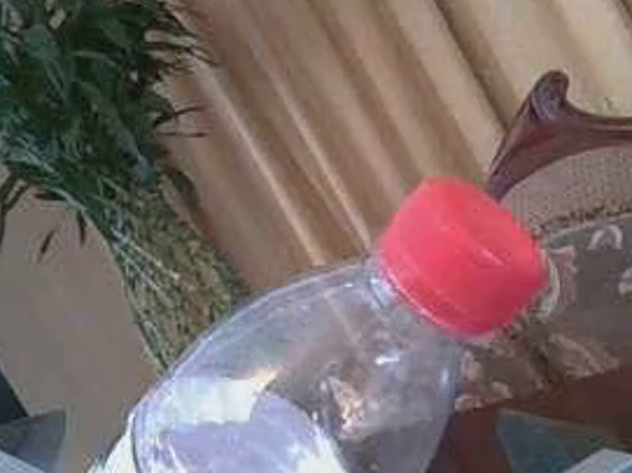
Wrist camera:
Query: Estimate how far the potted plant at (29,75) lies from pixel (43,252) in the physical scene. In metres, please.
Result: approximately 1.07m
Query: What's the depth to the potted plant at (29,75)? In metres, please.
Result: approximately 2.09m
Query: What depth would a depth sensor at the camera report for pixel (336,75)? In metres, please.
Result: approximately 2.61m
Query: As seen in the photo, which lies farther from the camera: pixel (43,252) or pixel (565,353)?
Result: pixel (43,252)
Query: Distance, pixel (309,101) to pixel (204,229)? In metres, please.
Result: approximately 0.59m
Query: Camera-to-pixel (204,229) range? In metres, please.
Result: approximately 2.97m
